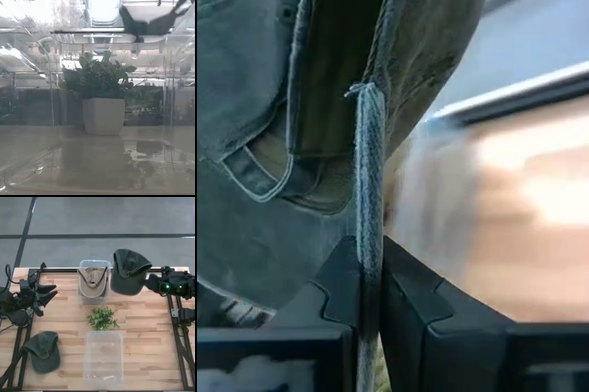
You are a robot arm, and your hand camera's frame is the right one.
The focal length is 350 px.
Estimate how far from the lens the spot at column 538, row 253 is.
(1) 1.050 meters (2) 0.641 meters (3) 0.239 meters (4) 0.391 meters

4

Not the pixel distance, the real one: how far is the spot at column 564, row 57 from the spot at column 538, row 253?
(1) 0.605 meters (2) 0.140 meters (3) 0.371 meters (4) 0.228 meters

4

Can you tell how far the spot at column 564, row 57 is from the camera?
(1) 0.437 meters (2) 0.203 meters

1

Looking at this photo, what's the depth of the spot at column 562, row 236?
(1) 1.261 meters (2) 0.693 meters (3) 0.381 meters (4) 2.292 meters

3

